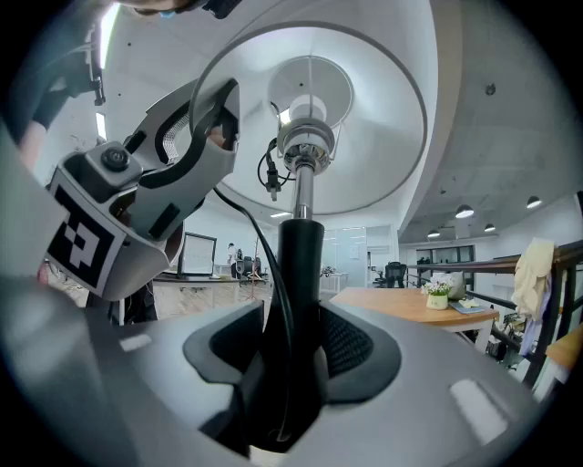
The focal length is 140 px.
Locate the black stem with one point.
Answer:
[301,260]

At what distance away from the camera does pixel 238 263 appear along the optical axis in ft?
15.058

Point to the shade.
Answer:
(383, 119)

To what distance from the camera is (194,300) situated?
8.358ft

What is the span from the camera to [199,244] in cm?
142.6

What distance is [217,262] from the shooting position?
4.753m

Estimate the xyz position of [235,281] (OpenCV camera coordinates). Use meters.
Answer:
(-0.722, 0.632, 1.630)

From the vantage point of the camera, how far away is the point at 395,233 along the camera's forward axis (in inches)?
169.53

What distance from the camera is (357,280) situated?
4.472m

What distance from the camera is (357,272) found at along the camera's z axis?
14.884ft

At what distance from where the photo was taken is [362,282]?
14.482 feet
